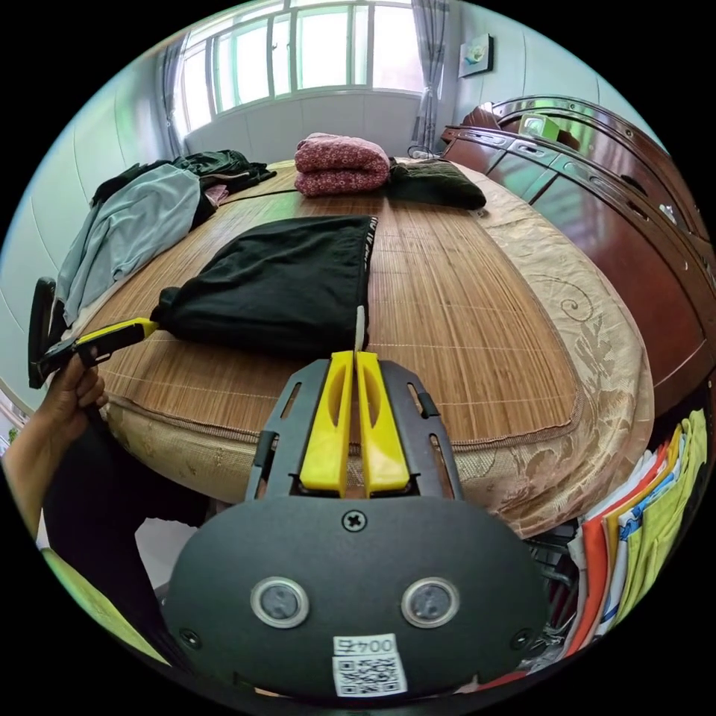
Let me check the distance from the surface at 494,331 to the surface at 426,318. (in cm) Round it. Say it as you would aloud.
ten centimetres
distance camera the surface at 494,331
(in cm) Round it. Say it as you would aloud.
twenty-four centimetres
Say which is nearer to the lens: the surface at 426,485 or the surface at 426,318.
the surface at 426,485
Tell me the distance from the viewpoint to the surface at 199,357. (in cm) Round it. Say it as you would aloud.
twenty-two centimetres
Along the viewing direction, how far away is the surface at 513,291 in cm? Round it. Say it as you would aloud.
twenty-nine centimetres
